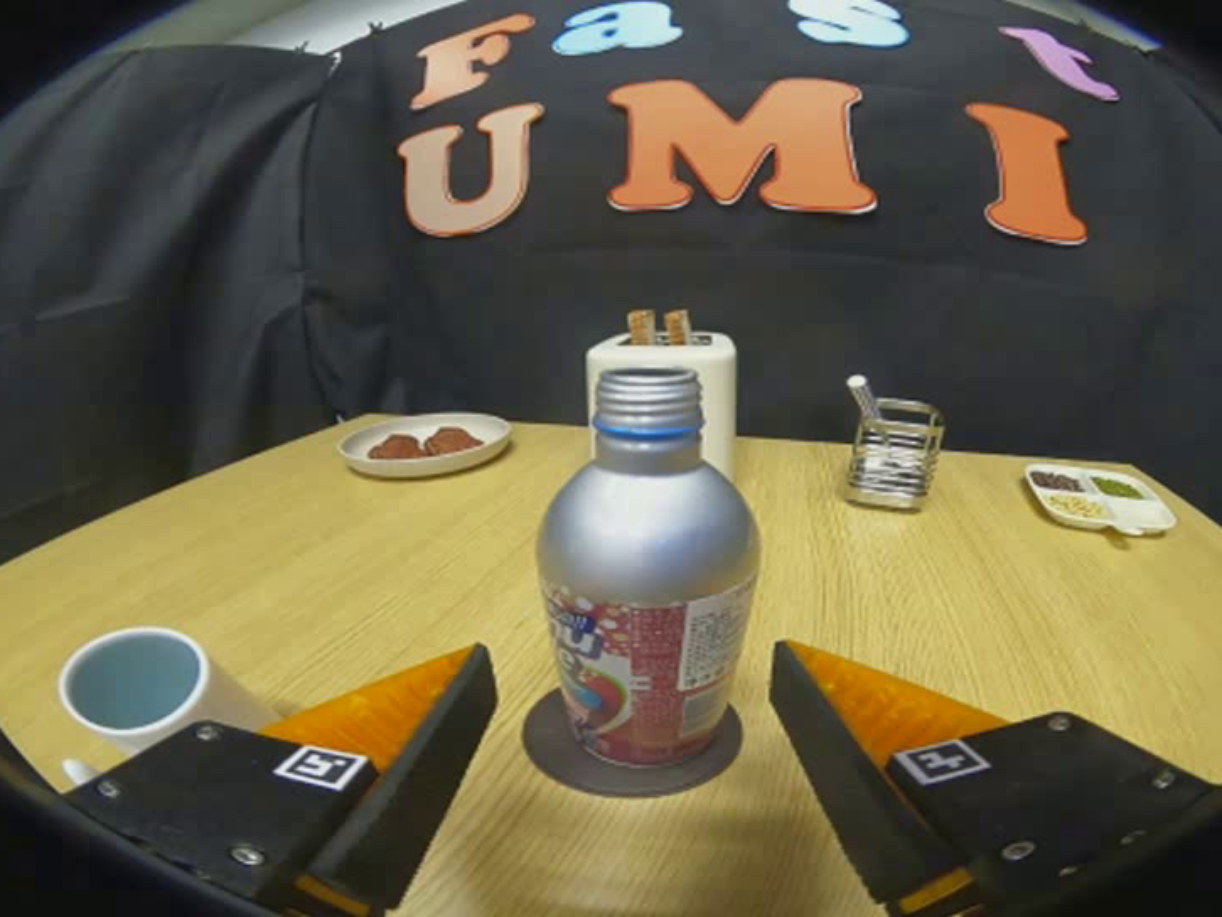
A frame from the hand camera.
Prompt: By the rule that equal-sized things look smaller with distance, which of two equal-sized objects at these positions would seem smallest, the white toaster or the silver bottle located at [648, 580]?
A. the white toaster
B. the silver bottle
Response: A

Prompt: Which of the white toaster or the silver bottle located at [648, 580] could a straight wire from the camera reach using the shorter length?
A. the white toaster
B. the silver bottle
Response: B

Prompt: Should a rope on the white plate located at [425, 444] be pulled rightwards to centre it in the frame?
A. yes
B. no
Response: A

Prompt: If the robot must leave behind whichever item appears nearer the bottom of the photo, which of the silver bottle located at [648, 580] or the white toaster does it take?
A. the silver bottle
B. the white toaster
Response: B

